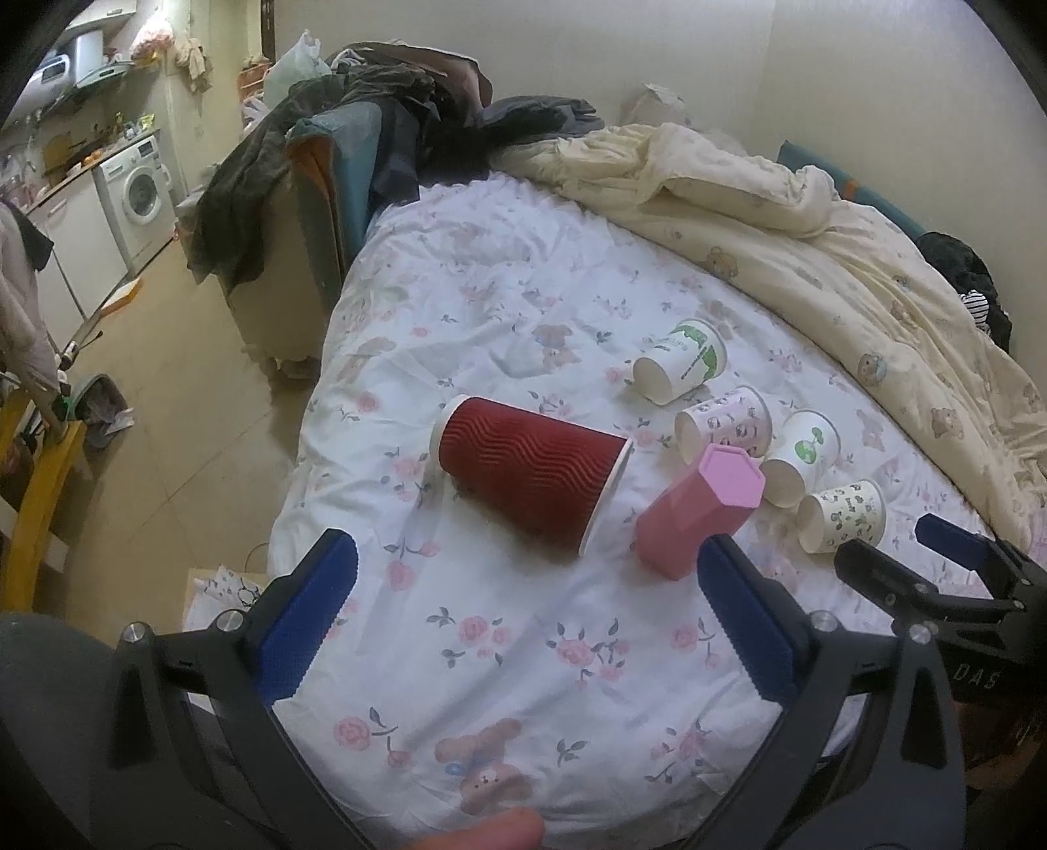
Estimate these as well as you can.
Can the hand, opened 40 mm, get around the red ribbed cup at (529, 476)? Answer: no
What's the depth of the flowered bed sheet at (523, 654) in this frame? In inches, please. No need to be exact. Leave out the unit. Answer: 9
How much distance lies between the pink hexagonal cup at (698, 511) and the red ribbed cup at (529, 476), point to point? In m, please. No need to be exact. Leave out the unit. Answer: 0.11
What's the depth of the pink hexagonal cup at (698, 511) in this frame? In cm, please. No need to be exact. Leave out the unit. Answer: 23
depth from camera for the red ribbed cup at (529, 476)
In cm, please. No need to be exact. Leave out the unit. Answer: 25
